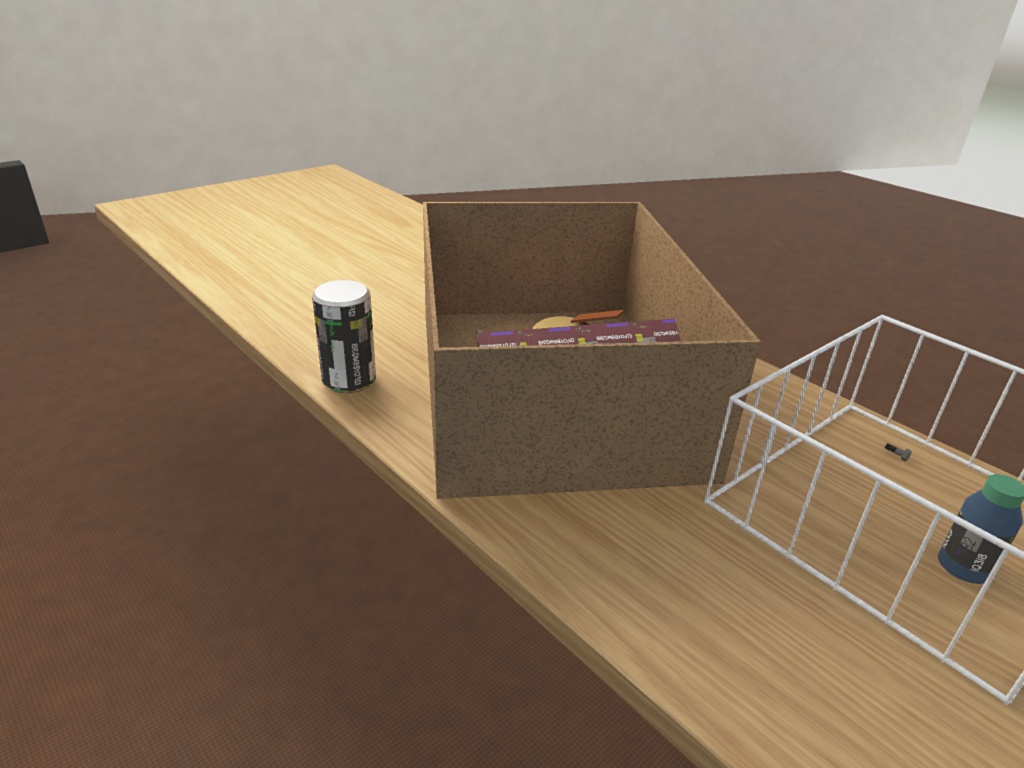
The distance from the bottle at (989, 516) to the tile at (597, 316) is 48 cm.
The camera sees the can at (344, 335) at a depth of 82 cm.
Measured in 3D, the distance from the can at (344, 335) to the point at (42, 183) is 351 cm.
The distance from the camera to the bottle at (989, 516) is 61 cm.
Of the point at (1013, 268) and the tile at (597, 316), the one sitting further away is the point at (1013, 268).
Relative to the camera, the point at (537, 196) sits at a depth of 414 cm.
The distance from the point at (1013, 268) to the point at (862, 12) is 191 cm.
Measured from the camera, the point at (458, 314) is 104 cm away.
